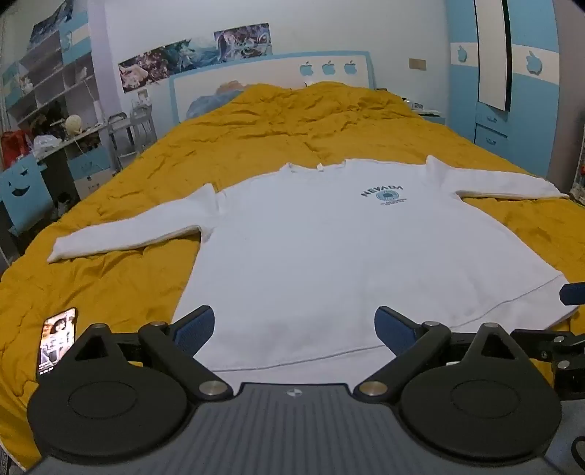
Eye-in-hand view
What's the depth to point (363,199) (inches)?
21.3 inches
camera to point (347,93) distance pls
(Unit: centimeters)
145.0 centimeters
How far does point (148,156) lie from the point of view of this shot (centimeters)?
99.2 centimeters
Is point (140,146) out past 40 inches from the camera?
yes
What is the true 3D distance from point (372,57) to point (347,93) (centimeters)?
69.8 centimeters
